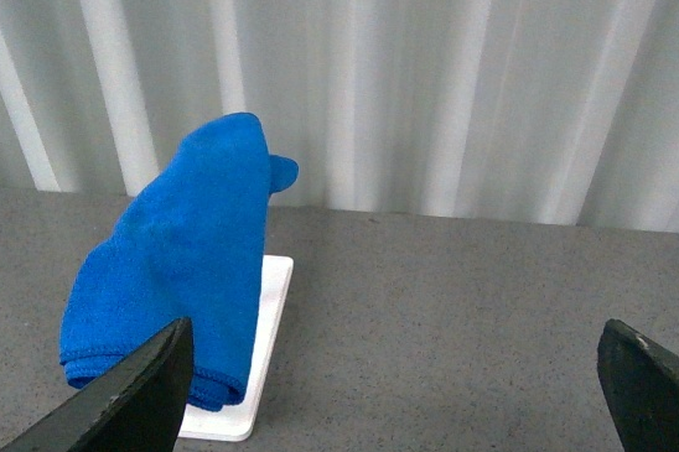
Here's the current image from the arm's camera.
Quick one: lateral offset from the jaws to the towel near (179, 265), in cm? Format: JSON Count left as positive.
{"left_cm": 12}
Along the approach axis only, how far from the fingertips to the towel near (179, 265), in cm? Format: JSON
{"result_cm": 20}
